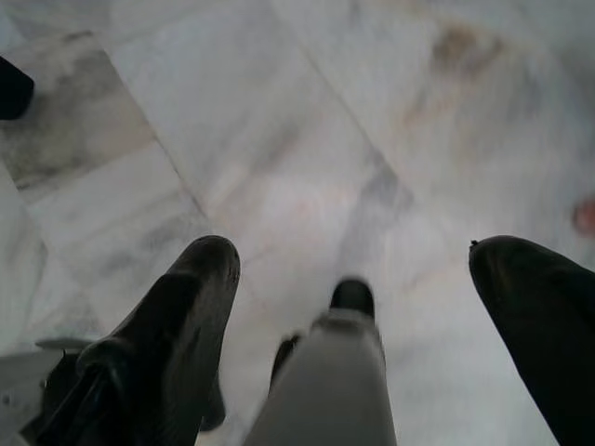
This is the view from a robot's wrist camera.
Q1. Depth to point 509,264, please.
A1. 8.5 centimetres

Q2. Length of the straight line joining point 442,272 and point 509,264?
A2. 56.5 centimetres

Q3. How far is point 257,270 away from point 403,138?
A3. 34.0 centimetres

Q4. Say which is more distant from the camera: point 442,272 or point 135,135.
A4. point 135,135

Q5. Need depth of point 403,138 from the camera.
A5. 64.1 centimetres

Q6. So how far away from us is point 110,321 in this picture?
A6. 69.7 centimetres

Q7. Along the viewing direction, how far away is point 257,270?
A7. 65.8 centimetres

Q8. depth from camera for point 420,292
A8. 61.5 centimetres

